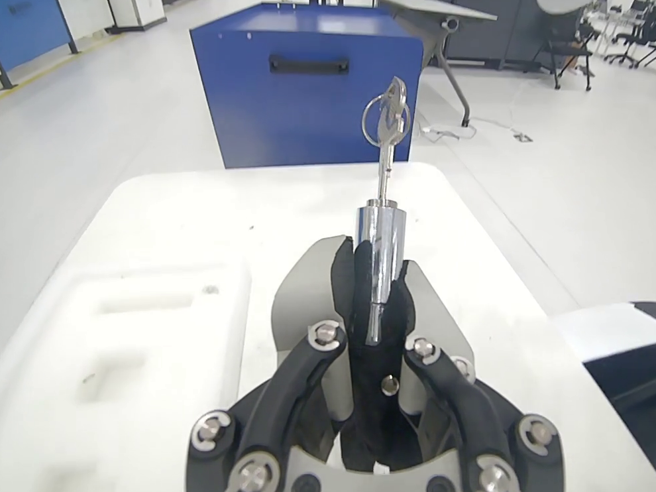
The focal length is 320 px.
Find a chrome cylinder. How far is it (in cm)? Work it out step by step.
Location: (381, 224)
Endpoints: (373, 345), (382, 200)
Size in the image = √((382 − 373)² + (345 − 200)²) = 145 px
Real size ≈ 5.3 cm
Depth = focal length × real size / size in the image = 320 × 5.3 / 145 = 11.7 cm
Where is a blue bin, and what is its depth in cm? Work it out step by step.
Location: (289, 78)
Endpoints: (204, 87), (418, 78)
Size in the image = √((418 − 204)² + (87 − 78)²) = 214 px
Real size ≈ 40.2 cm
Depth = focal length × real size / size in the image = 320 × 40.2 / 214 = 60.1 cm
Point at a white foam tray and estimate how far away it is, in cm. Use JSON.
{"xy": [86, 411], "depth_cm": 24.0}
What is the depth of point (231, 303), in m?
0.326
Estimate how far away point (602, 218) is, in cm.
172.6
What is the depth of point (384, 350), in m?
0.105
